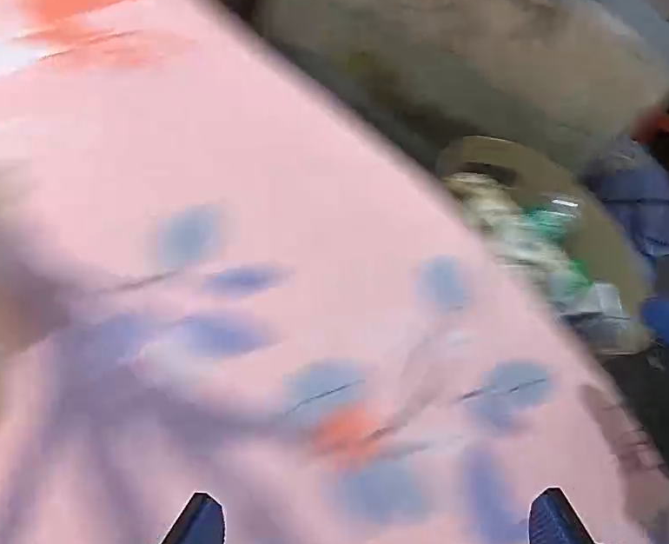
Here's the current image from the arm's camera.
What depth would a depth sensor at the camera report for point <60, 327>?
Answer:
I'd estimate 176 millimeters.
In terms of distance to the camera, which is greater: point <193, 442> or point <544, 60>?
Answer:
That's point <544, 60>.
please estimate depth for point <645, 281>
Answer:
Depth: 416 millimeters.
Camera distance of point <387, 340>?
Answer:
Estimated at 234 millimeters.
